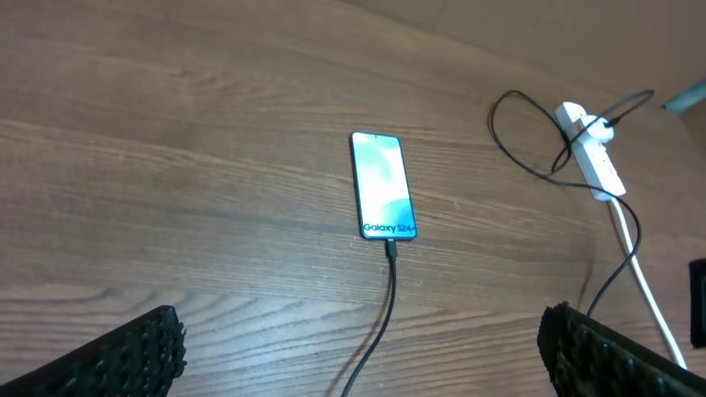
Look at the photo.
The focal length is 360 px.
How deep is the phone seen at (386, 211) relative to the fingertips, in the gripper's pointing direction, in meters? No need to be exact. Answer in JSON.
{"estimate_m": 0.33}
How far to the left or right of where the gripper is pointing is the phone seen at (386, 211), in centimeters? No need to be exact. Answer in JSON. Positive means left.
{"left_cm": -4}
